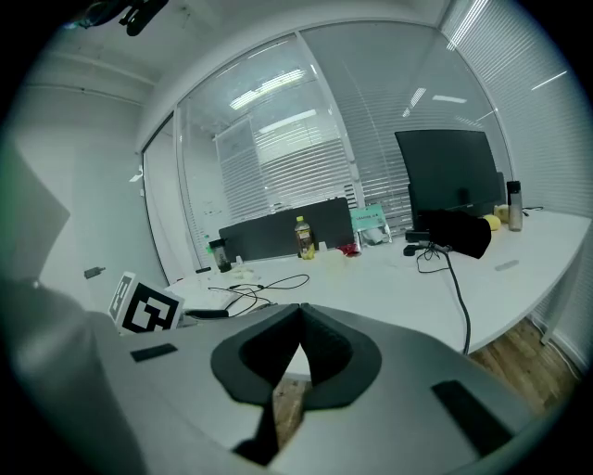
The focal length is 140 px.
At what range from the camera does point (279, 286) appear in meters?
0.456

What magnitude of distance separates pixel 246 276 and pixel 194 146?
3.727 ft

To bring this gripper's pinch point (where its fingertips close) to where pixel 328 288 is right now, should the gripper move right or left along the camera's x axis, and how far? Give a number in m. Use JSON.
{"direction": "right", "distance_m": 0.085}

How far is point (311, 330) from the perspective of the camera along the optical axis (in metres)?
0.084

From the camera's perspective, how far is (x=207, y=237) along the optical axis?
817 millimetres

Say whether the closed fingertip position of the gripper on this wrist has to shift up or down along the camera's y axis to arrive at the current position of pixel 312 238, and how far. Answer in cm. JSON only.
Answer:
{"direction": "up", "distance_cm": 3.6}

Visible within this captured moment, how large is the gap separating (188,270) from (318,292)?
6.031 ft

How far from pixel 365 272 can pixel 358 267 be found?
0.043 meters

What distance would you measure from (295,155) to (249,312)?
74.5cm

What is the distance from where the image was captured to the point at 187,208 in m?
0.934

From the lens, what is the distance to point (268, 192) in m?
0.780

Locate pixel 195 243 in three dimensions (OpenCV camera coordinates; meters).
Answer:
(-0.847, 0.064, 0.971)

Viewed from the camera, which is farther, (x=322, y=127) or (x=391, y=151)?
(x=322, y=127)

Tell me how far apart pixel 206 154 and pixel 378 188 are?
1179mm

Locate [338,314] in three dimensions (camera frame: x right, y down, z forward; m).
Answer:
(0.025, 0.051, 0.082)

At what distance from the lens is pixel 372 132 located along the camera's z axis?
1.876 ft

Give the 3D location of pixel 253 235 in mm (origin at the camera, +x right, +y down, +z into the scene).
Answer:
(-270, -2, 781)

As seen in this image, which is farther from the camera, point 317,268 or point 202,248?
point 202,248

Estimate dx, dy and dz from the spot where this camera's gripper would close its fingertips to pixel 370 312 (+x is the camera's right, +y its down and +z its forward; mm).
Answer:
(148, 102, 139)

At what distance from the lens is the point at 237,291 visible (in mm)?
461

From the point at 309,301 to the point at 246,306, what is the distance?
0.183 meters

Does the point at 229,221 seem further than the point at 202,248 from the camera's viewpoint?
No

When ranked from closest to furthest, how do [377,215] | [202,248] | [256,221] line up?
[377,215] → [256,221] → [202,248]

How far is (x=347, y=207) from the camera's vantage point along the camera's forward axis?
628mm

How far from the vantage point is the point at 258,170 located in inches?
30.41

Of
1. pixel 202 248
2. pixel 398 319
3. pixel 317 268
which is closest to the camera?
pixel 398 319

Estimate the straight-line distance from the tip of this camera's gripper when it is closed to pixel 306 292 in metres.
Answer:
0.297
